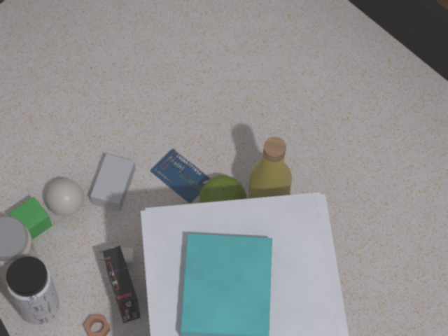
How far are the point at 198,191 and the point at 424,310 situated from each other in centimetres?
38.6

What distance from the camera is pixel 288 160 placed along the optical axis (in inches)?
65.83

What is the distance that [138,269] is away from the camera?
1585 millimetres

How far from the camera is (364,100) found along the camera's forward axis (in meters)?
1.724

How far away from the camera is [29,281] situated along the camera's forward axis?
143.5 centimetres

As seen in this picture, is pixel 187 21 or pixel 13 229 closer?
pixel 13 229

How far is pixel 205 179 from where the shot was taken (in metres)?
1.654

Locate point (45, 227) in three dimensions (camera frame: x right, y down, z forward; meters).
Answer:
(-0.269, 0.090, 1.603)

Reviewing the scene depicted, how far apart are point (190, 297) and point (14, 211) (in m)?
0.425

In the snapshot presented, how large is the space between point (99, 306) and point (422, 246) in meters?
0.494

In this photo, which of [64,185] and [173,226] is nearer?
[173,226]

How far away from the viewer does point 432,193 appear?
1.651 meters

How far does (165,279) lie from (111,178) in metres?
0.352

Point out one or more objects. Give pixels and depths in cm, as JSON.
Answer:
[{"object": "block", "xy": [32, 217], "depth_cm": 157.7}, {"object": "box", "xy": [122, 284], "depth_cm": 148.6}]

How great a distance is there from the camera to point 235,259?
1291 mm

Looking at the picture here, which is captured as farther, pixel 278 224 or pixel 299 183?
pixel 299 183

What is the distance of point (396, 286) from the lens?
62.23 inches

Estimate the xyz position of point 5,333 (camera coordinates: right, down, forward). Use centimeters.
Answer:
(-27.9, 21.1, 135.4)
